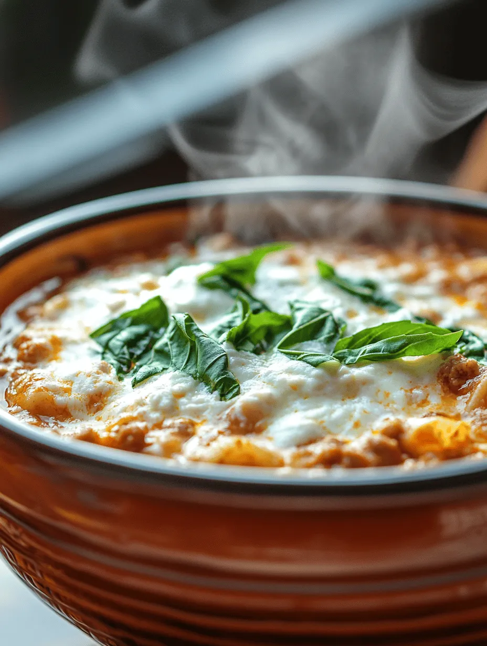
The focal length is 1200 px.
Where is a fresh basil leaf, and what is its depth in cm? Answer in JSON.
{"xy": [395, 342], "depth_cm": 39.5}
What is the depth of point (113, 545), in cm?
31.4
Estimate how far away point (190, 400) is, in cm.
37.9
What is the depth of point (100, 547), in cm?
31.7
